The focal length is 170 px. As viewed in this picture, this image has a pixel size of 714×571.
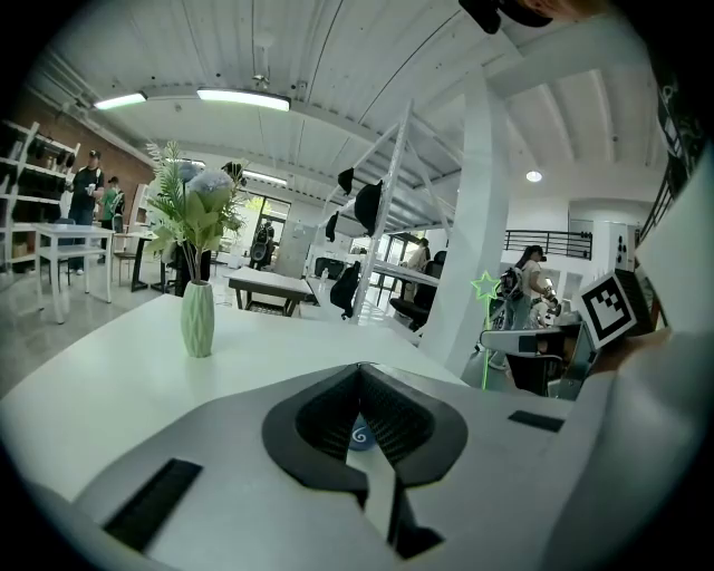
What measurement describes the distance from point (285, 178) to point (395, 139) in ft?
13.89

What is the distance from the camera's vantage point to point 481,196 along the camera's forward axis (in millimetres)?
765

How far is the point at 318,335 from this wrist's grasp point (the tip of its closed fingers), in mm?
404

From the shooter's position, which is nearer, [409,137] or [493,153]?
[493,153]

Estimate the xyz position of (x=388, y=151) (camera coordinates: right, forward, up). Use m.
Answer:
(0.254, 1.135, 1.071)

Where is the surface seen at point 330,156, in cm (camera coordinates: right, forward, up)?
(-56.5, 309.1, 274.2)

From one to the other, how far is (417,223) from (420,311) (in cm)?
80.1

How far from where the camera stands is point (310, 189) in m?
4.47

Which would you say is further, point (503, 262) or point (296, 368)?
point (503, 262)

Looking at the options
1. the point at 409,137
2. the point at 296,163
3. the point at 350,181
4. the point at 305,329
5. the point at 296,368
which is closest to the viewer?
the point at 296,368

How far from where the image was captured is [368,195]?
739mm

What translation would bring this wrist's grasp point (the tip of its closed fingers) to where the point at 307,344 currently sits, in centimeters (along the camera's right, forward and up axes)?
(-13.5, 29.9, -10.0)

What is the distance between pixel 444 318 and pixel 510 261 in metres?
6.64

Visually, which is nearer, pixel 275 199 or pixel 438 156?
pixel 438 156

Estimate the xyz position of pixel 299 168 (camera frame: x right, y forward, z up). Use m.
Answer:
(-1.468, 3.691, 2.948)

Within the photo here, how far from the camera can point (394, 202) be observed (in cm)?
113.3

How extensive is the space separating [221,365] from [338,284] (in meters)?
0.62

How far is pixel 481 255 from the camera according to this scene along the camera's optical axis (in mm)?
750

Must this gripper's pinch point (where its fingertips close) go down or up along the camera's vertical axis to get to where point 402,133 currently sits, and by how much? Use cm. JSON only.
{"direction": "up", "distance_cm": 88.8}

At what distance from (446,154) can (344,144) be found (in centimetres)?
247.1

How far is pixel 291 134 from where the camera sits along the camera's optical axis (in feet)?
7.97

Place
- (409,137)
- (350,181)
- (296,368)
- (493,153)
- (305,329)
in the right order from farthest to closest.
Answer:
(350,181) > (409,137) > (493,153) > (305,329) > (296,368)

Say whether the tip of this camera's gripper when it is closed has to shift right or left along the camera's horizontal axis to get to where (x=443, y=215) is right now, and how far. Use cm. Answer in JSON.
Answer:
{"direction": "right", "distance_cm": 52.5}

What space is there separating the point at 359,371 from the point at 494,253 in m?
1.08

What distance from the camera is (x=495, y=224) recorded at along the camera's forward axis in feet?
2.53

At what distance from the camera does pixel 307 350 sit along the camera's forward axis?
1.247ft

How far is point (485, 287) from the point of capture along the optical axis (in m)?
0.22
